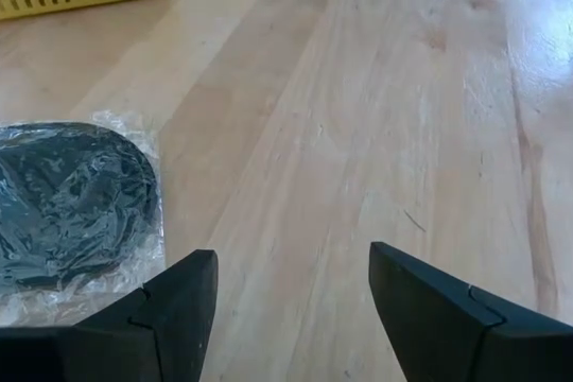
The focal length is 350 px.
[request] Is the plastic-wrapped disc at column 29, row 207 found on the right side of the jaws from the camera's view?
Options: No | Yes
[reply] No
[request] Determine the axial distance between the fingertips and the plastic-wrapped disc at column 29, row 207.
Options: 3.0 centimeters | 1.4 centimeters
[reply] 3.0 centimeters
